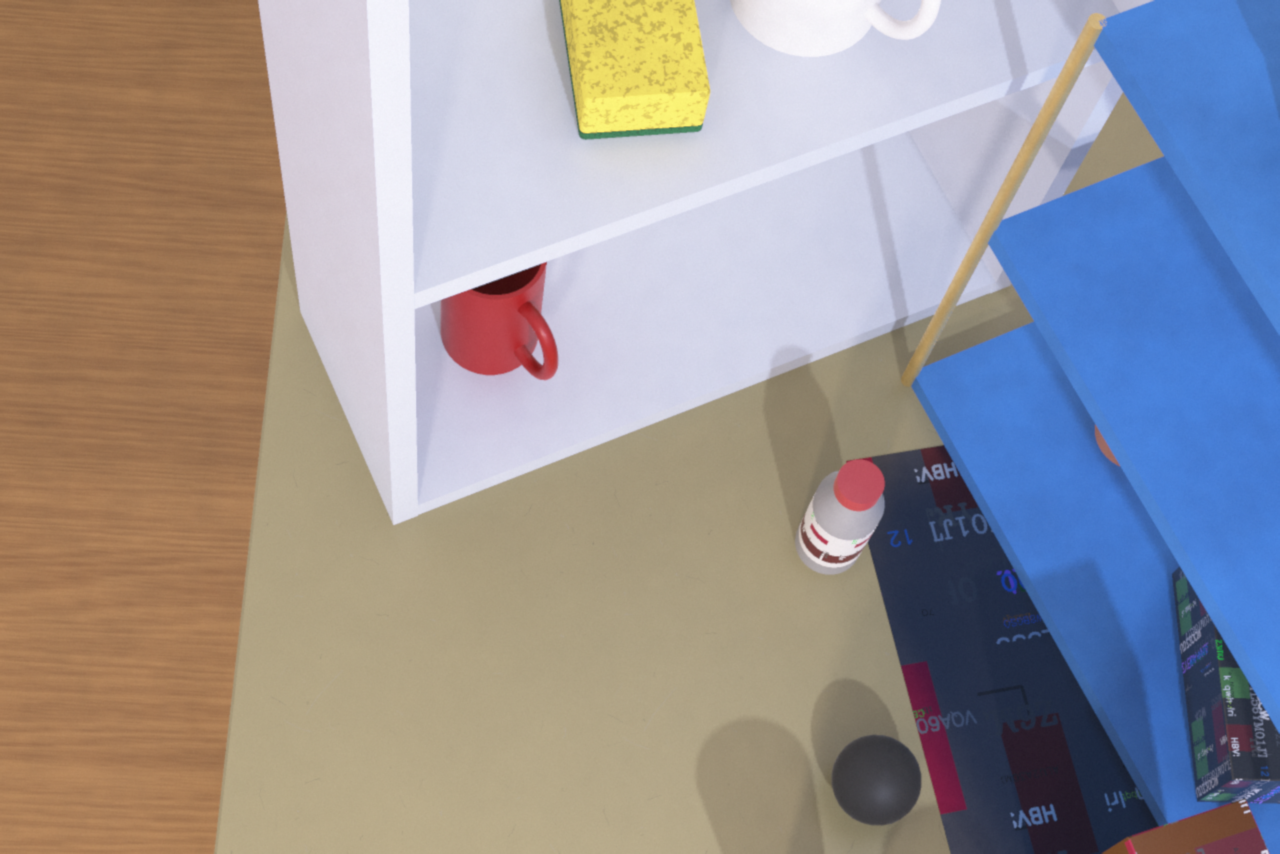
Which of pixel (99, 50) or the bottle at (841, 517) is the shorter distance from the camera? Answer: The bottle at (841, 517)
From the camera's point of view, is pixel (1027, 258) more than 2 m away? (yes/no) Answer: No
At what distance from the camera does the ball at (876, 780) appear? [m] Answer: About 1.22 m
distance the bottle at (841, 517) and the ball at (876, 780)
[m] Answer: About 0.16 m
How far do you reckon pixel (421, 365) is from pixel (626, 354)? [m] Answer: About 0.14 m
